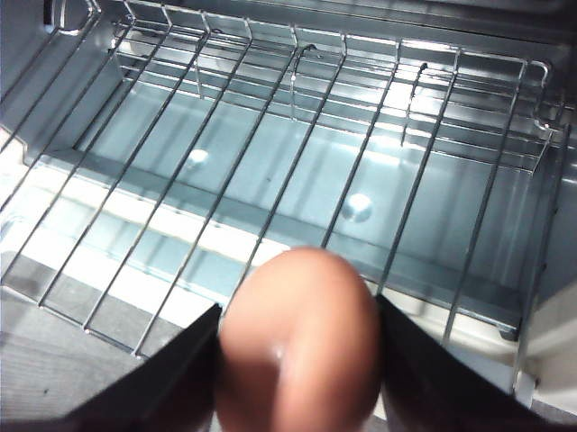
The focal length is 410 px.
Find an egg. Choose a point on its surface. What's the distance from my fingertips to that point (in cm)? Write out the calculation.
Where the fingertips would meet: at (298, 312), depth ≈ 12.3 cm
Egg: at (299, 332), depth ≈ 8.3 cm
Forward = object depth - fingertip depth = 8.3 - 12.3 = -4.0 cm
Right of the fingertips ≈ 0.0 cm
Down from the fingertips ≈ -0.5 cm
Straight-line distance = sqrt(forward^2 + right^2 + down^2) = sqrt((-4.0)^2 + 0.0^2 + (-0.5)^2) = 4.0 cm
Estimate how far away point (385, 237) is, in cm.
20.7
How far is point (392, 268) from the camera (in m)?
0.198
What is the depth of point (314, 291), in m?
0.089
